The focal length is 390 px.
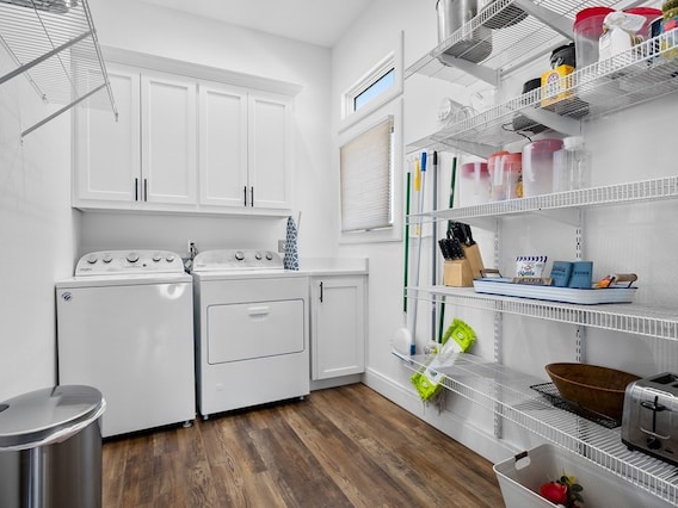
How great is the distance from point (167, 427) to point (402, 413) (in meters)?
1.43

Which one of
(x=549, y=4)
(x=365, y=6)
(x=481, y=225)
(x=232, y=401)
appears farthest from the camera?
(x=365, y=6)

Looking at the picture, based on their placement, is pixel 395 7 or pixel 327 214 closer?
pixel 395 7

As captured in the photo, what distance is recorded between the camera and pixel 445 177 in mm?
2195

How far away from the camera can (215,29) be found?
3168mm

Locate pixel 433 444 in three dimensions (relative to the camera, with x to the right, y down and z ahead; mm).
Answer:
(502, 1003, 2057)

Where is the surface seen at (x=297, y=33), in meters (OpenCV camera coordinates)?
(-0.35, -1.87, 3.36)

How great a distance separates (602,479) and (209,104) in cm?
301

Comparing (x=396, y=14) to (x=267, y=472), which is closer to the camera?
(x=267, y=472)

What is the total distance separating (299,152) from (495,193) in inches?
88.2

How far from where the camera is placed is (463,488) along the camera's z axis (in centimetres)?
167

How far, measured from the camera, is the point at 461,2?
156 cm

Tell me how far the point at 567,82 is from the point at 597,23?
0.21m

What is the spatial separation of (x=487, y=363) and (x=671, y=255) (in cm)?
91

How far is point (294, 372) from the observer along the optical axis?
2687mm

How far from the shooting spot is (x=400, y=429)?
7.35ft

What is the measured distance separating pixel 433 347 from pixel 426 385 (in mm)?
211

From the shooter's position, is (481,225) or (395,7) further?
(395,7)

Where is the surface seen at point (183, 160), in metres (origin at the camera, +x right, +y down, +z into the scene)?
(-1.09, -0.66, 2.79)

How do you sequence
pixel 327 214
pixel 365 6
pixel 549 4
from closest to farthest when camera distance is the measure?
pixel 549 4
pixel 365 6
pixel 327 214

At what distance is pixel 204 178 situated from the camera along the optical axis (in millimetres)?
2839

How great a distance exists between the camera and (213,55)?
10.4ft

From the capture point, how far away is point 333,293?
9.63 ft
